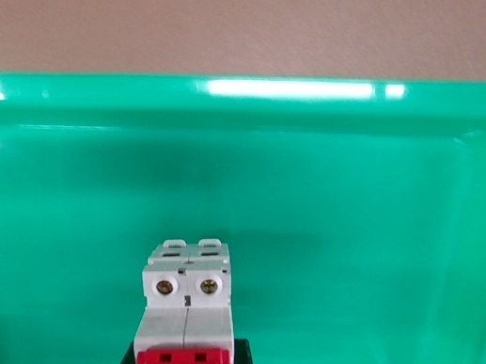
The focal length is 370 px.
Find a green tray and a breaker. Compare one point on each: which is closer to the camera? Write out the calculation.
Green tray: at (355, 197), depth ≈ 19.7 cm
Breaker: at (184, 337), depth ≈ 13.3 cm
Compare the depths: 13.3 < 19.7
Closer to the camera: breaker
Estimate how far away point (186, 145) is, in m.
0.20
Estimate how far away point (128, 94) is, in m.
0.16
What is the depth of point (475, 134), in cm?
17.0
